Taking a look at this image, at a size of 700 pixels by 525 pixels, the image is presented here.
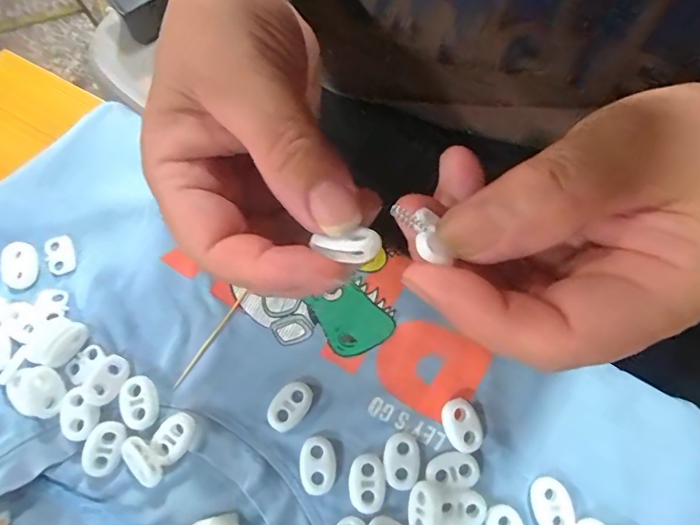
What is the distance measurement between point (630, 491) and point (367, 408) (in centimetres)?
11.6

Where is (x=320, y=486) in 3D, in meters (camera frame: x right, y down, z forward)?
(-0.013, 0.093, 0.184)

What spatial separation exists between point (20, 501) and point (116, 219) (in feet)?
0.422

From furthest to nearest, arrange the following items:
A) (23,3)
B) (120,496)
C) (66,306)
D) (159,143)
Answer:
(23,3) > (66,306) > (120,496) > (159,143)

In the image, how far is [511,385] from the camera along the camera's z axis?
0.201 m

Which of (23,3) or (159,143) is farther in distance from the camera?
(23,3)

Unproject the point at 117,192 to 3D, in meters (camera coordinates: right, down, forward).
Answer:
(-0.119, -0.036, 0.224)

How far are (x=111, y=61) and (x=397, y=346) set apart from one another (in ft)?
1.782

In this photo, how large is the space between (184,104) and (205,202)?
0.106ft

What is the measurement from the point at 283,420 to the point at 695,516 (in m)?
0.173

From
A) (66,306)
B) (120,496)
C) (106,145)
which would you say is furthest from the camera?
(106,145)

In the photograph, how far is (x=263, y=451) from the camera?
0.189 meters

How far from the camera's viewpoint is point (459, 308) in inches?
4.43

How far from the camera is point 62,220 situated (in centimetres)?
21.6

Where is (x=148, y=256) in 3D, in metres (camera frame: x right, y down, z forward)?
(-0.100, -0.003, 0.217)

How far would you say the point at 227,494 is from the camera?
0.183m

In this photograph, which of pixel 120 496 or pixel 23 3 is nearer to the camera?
pixel 120 496

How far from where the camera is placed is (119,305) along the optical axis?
0.681 feet

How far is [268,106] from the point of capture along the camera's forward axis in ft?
0.419

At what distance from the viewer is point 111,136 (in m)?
0.229

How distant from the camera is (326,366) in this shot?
202mm

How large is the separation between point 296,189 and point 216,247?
30 mm

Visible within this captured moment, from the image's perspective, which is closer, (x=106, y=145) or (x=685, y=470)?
(x=685, y=470)
